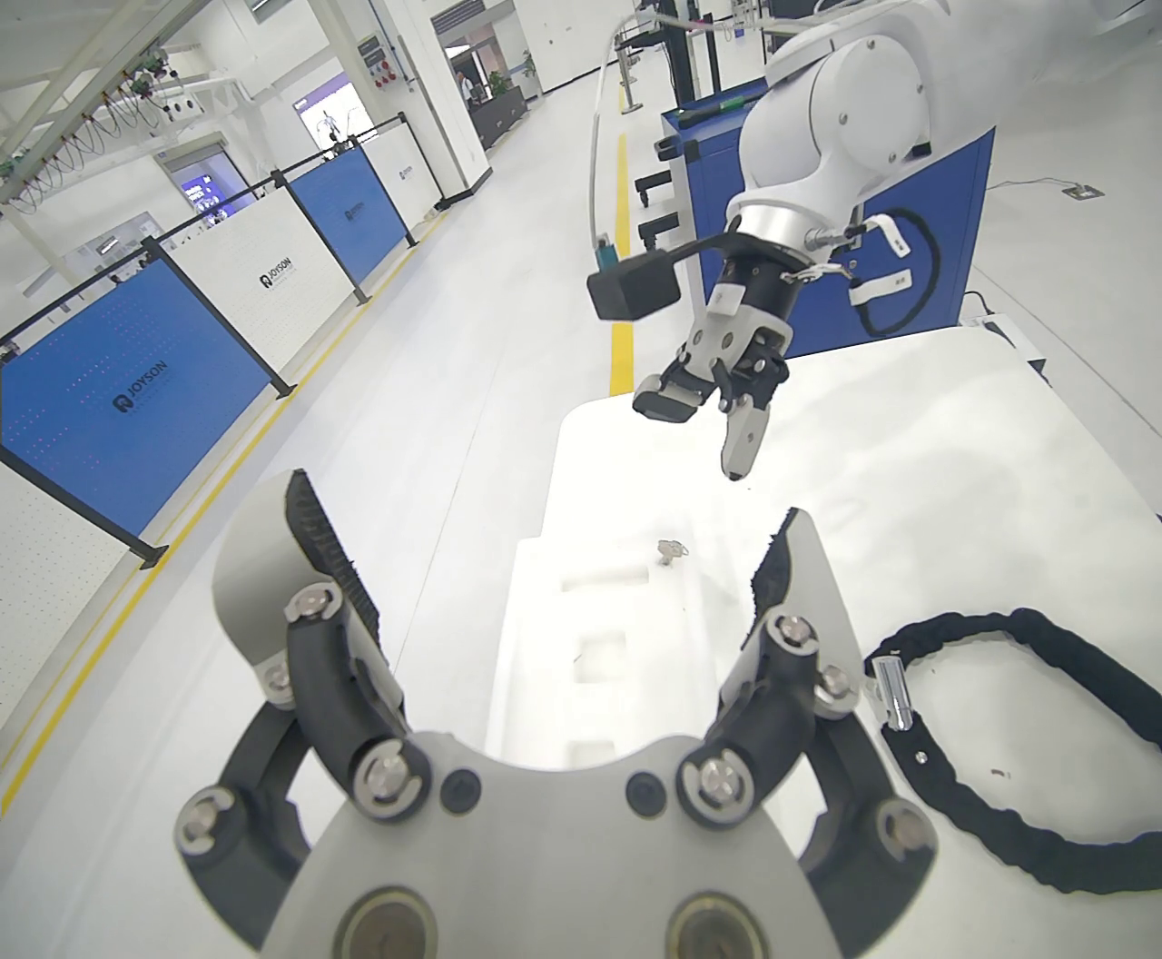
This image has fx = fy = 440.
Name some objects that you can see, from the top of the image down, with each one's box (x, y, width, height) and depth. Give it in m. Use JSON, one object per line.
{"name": "display screen", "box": [294, 73, 79, 77], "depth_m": 4.945}
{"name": "blue tool cabinet", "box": [663, 80, 330, 276], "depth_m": 0.869}
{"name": "white barrier panel", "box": [362, 124, 79, 106], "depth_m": 4.638}
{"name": "blue barrier panel", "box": [290, 148, 116, 135], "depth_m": 3.910}
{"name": "display screen", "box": [182, 175, 54, 47], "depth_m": 4.829}
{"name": "white barrier panel", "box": [172, 189, 180, 181], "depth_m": 3.058}
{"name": "blue barrier panel", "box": [0, 262, 269, 271], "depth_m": 2.214}

